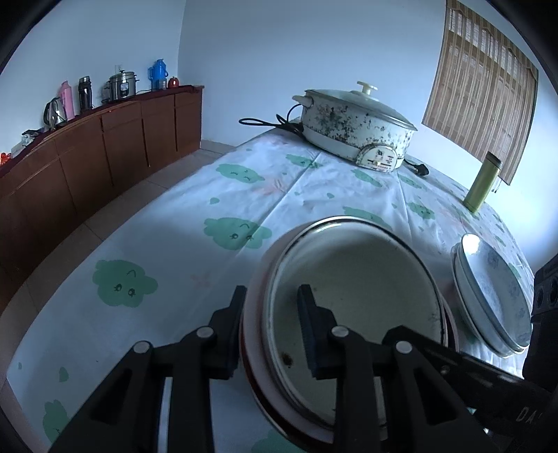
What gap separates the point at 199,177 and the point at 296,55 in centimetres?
184.5

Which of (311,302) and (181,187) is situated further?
(181,187)

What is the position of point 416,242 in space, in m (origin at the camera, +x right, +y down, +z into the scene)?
(0.195, 0.005, 0.243)

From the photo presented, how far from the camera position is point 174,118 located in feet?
5.54

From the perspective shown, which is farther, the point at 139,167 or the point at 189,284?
the point at 139,167

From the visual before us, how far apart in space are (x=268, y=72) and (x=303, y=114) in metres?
1.64

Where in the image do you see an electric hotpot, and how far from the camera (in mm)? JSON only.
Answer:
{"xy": [359, 129], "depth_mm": 340}

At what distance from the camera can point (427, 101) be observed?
1130 mm

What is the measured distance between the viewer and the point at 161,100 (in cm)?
141.6

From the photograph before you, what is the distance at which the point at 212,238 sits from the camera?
0.636 feet

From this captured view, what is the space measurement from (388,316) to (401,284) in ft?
0.07

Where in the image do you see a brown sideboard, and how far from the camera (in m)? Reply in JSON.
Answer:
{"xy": [104, 146], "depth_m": 1.134}

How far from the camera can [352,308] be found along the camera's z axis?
4.63 inches

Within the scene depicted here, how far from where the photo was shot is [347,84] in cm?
134.5

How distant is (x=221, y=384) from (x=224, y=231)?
0.449 ft

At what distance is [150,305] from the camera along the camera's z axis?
0.444 feet

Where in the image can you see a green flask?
(483, 183)

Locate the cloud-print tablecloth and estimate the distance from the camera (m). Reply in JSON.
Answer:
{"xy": [167, 250], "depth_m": 0.175}

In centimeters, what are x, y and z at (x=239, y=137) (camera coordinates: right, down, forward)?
(-36.0, -107.0, 207.2)

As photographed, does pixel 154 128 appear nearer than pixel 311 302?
No

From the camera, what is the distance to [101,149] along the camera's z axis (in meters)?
1.11
